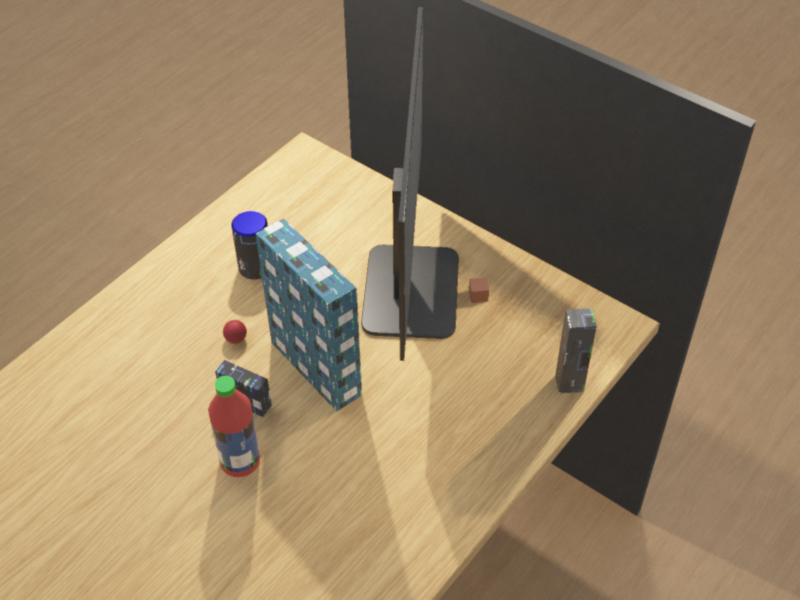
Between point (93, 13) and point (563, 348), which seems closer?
point (563, 348)

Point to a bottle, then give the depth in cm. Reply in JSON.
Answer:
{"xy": [233, 429], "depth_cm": 175.2}

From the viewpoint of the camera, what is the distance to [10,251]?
340.8 centimetres

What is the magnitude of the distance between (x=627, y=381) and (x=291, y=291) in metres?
0.972

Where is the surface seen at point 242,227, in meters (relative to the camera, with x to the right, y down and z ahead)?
(-0.282, -0.130, 2.051)

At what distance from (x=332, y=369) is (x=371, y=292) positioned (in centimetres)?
28.4

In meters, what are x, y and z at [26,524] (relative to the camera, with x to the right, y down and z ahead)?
(-0.585, 0.352, 1.797)

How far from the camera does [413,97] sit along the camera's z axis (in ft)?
5.870

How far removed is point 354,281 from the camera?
6.985 ft

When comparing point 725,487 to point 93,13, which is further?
point 93,13

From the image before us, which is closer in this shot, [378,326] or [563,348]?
[563,348]

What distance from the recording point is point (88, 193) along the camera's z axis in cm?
356.9

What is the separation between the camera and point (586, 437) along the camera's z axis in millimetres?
2739

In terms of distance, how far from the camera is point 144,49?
4048mm

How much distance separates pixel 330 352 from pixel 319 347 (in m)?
0.036

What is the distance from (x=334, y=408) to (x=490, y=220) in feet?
2.302

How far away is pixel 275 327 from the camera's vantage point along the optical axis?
197.4 centimetres

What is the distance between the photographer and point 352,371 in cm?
188.8
